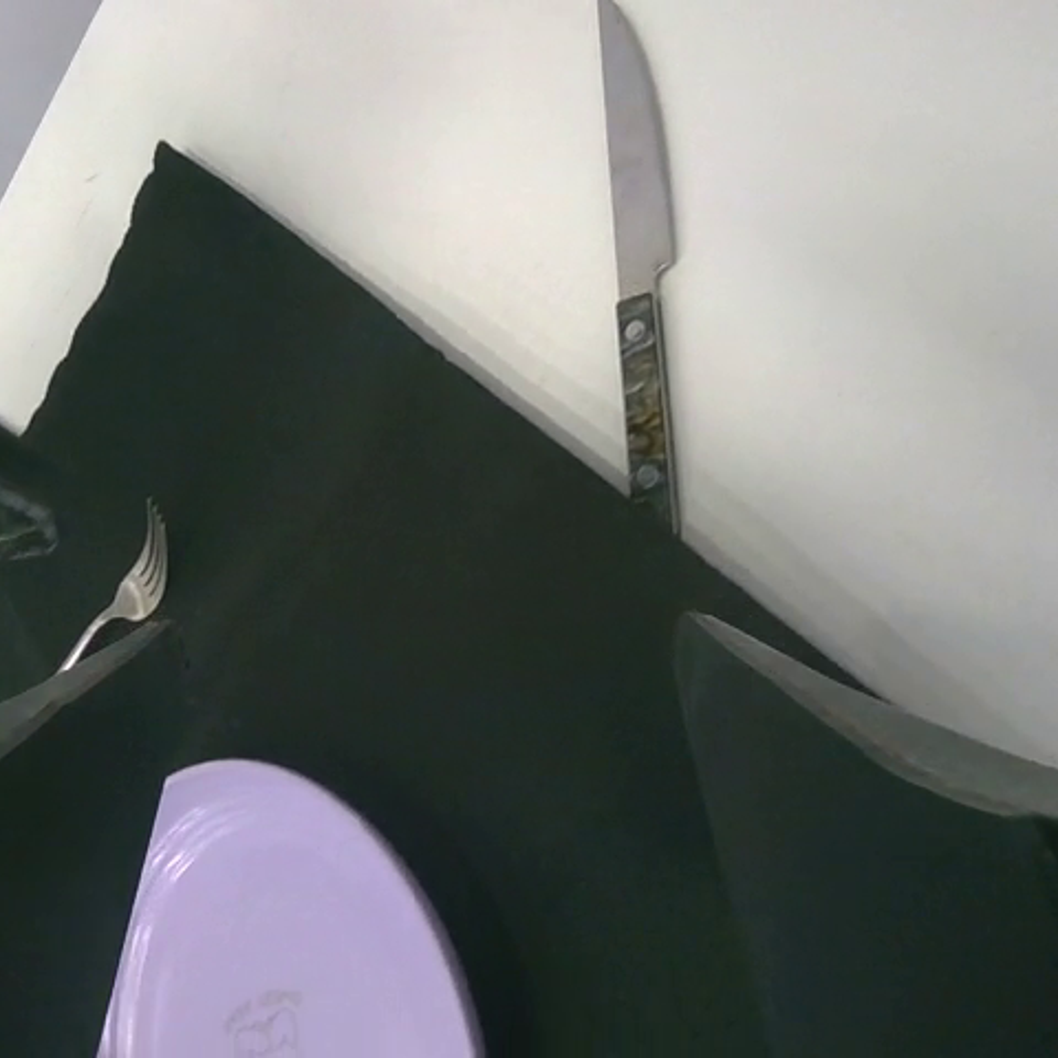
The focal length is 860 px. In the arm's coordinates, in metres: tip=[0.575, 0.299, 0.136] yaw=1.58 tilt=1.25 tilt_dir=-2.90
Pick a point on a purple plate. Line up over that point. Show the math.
Purple plate: at (287, 937)
Spot straight below the gripper: (657, 700)
Error right in the picture ~ -0.138 m
Error up in the picture ~ -0.070 m
Picture right, in the arm's axes = (cos(yaw), sin(yaw)) = (cos(1.58), sin(1.58)) = (-0.009, 1.000)
Picture up, in the arm's axes = (-sin(yaw), cos(yaw)) = (-1.000, -0.009)
Move = error right * picture right + error up * picture up = -0.138 * (-0.009, 1.000) + (-0.070) * (-1.000, -0.009) = (0.071, -0.137) m
Goal = tip + move = (0.575, 0.299) + (0.071, -0.137) = (0.646, 0.162) m
Length of the move = sqrt(0.071**2 + (-0.137)**2) = 0.154 m
Already lined up (within 0.02 m)? 0.154 >= 0.02, so no
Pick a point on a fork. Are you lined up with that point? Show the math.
Fork: at (146, 583)
Spot straight below the gripper: (657, 700)
Error right in the picture ~ -0.231 m
Error up in the picture ~ 0.068 m
Picture right, in the arm's axes = (cos(yaw), sin(yaw)) = (cos(1.58), sin(1.58)) = (-0.009, 1.000)
Picture up, in the arm's axes = (-sin(yaw), cos(yaw)) = (-1.000, -0.009)
Move = error right * picture right + error up * picture up = -0.231 * (-0.009, 1.000) + 0.068 * (-1.000, -0.009) = (-0.066, -0.232) m
Goal = tip + move = (0.575, 0.299) + (-0.066, -0.232) = (0.509, 0.067) m
Length of the move = sqrt((-0.066)**2 + (-0.232)**2) = 0.241 m
Lined up (within 0.02 m)? 0.241 >= 0.02, so no
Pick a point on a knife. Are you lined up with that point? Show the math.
Knife: at (644, 243)
Spot straight below the gripper: (657, 700)
Error right in the picture ~ 0.008 m
Error up in the picture ~ 0.142 m
Picture right, in the arm's axes = (cos(yaw), sin(yaw)) = (cos(1.58), sin(1.58)) = (-0.009, 1.000)
Picture up, in the arm's axes = (-sin(yaw), cos(yaw)) = (-1.000, -0.009)
Move = error right * picture right + error up * picture up = 0.008 * (-0.009, 1.000) + 0.142 * (-1.000, -0.009) = (-0.142, 0.007) m
Goal = tip + move = (0.575, 0.299) + (-0.142, 0.007) = (0.433, 0.306) m
Length of the move = sqrt((-0.142)**2 + 0.007**2) = 0.142 m
Lined up (within 0.02 m)? 0.142 >= 0.02, so no
